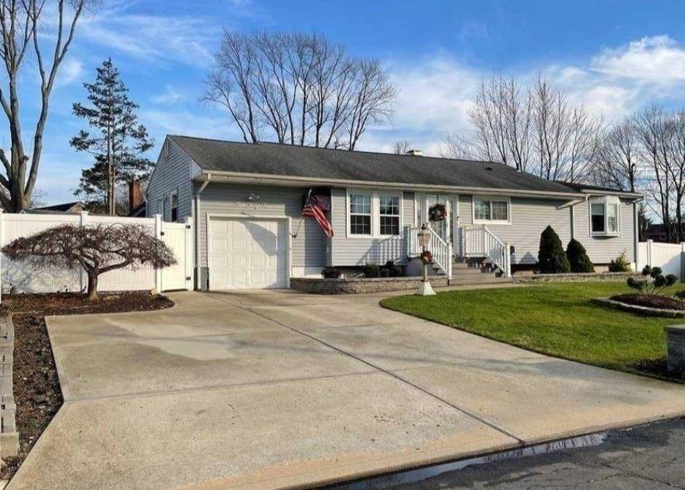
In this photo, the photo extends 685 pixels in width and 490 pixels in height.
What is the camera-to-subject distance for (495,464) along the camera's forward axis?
4.30 meters

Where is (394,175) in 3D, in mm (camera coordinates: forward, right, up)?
(18705, 1772, 2373)

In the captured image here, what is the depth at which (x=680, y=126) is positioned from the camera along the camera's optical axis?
139 feet

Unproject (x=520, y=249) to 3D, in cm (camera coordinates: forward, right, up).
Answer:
(2044, 658, -17)

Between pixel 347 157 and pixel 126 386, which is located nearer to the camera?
pixel 126 386

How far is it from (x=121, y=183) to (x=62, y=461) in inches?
1556

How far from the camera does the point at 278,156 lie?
18.3 meters

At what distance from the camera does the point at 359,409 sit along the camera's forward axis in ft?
17.7

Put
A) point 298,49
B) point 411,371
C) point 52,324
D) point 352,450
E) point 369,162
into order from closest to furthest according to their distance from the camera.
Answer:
point 352,450 < point 411,371 < point 52,324 < point 369,162 < point 298,49

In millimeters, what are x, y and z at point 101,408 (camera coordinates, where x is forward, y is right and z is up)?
(5175, -2284, -1549)

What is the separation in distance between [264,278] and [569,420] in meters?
12.1

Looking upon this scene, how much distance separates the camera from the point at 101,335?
8559mm

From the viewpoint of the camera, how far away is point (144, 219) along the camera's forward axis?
14138 mm

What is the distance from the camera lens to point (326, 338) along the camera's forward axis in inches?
338

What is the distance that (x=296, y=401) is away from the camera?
5.58 meters

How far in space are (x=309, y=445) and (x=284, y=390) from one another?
4.72 ft

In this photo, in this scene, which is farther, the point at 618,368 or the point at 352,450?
the point at 618,368

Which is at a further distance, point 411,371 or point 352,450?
point 411,371

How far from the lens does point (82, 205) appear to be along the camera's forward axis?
3753 cm

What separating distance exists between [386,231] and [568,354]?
33.1ft

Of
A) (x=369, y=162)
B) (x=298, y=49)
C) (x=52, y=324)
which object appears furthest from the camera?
(x=298, y=49)

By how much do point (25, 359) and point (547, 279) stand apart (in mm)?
15338

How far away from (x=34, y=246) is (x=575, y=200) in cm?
1863
